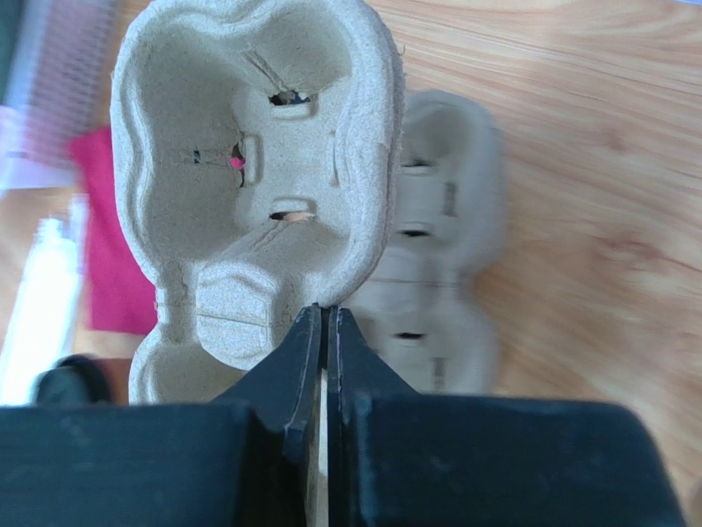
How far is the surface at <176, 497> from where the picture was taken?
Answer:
2.9 cm
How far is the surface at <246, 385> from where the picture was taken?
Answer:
8.4 cm
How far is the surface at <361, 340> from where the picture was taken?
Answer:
11.1 cm
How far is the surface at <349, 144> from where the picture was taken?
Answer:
13.2 cm
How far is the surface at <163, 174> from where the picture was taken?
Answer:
16.1 cm
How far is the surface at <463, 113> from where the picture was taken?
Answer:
24.7 cm
